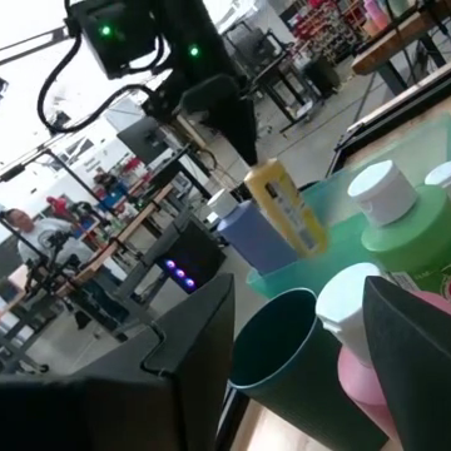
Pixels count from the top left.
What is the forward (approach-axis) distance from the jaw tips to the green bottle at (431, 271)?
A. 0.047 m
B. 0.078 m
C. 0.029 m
B
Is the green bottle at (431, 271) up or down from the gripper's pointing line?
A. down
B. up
A
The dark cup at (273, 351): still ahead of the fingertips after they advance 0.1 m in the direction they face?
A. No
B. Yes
B
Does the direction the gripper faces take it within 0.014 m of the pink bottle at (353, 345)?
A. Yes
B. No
B
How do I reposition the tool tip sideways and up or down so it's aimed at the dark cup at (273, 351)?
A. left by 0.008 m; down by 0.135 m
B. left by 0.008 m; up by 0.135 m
A
